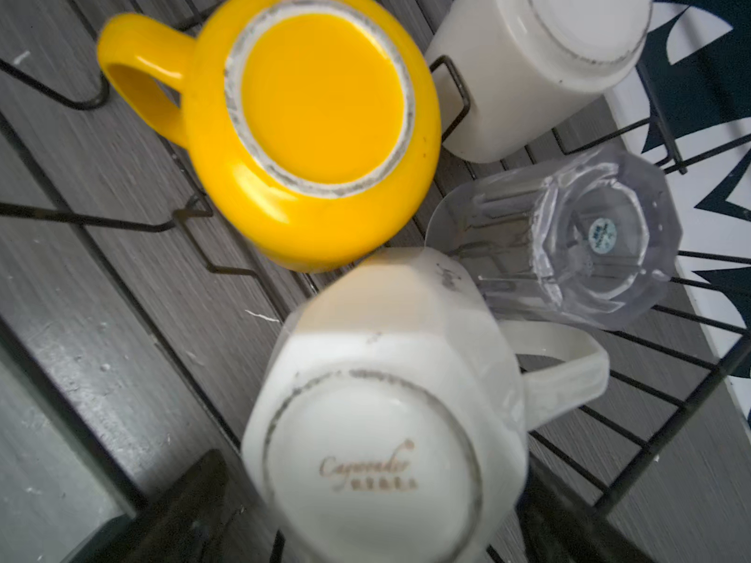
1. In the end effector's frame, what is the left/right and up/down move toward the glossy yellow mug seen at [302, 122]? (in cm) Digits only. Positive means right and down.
-1.9, -8.6
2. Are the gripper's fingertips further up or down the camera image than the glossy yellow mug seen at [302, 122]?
down
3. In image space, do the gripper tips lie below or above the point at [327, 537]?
above
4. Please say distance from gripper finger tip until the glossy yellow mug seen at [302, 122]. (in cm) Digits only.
9.2
